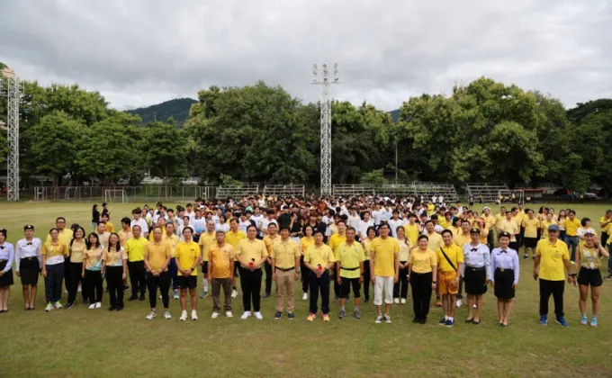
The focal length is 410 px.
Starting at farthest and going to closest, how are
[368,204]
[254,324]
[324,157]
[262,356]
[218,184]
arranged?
[218,184]
[324,157]
[368,204]
[254,324]
[262,356]

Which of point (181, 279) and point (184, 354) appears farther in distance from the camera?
point (181, 279)

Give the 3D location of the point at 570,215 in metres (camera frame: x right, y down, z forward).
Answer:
(7.55, 0.76, 11.80)

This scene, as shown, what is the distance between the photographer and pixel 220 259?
7.29m

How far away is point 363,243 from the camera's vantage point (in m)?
8.71

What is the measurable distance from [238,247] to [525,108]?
39.8m

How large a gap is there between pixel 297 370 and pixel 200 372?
123 centimetres

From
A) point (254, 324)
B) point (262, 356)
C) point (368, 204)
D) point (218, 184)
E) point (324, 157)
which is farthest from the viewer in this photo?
point (218, 184)

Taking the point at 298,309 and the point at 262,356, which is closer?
the point at 262,356

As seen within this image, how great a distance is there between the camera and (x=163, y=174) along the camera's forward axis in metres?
45.4

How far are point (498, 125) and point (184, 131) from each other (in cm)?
3188

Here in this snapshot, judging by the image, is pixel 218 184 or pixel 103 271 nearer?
pixel 103 271

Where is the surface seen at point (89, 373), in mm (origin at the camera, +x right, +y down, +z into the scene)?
(-2730, 2333, 5211)

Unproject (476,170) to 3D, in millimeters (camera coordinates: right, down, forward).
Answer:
(17349, -1877, 42031)

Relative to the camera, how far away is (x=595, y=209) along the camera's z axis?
30.4m

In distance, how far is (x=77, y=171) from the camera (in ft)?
149

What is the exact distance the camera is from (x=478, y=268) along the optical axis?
6918 mm

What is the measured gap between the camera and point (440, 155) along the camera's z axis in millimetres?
43906

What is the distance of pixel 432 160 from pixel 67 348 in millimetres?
41619

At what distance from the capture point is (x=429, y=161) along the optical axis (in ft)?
145

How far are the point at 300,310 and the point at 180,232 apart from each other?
173 inches

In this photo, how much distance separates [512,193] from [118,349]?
3975 cm

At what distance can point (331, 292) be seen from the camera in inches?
365
